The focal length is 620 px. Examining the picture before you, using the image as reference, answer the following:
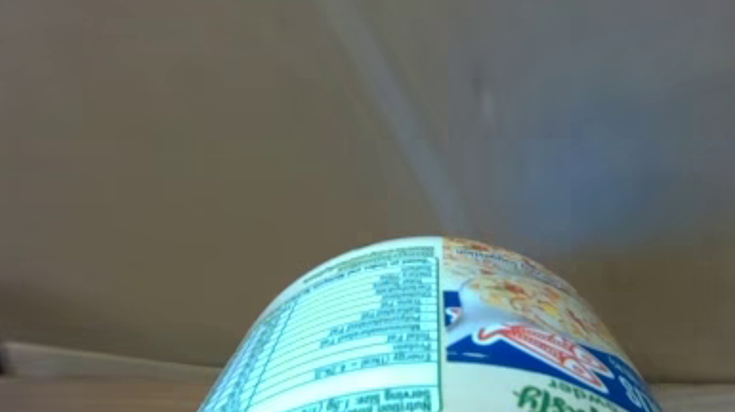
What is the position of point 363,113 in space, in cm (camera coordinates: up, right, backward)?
(3.6, -0.1, -24.6)

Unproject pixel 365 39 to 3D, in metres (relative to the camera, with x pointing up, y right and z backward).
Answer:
(0.058, 0.000, -0.219)

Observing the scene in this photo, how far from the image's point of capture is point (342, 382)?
69 millimetres

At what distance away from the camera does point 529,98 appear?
0.216 m

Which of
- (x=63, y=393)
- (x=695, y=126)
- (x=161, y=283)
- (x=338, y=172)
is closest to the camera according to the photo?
(x=695, y=126)

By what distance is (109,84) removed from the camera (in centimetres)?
27.9

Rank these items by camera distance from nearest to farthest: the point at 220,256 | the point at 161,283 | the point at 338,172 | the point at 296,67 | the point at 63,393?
the point at 296,67
the point at 338,172
the point at 220,256
the point at 161,283
the point at 63,393

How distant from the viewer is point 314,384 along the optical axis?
0.071 metres

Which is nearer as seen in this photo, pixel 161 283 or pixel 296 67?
pixel 296 67

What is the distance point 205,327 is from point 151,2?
27.5 centimetres

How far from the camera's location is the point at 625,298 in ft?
0.960

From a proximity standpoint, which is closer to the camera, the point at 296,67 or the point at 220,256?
the point at 296,67

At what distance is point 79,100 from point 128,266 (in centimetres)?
14.6

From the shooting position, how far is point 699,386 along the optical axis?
0.327 m

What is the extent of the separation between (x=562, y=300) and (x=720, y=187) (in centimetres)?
17.3

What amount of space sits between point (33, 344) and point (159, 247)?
0.964 ft

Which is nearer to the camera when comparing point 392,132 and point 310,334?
point 310,334

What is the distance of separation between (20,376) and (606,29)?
63.9 cm

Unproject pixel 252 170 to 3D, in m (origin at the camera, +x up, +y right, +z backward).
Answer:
(0.016, -0.052, -0.296)

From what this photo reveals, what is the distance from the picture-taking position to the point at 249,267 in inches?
14.58

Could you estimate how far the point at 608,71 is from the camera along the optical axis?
0.651 feet

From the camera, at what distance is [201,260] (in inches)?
14.95

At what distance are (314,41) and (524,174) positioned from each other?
9.6 cm
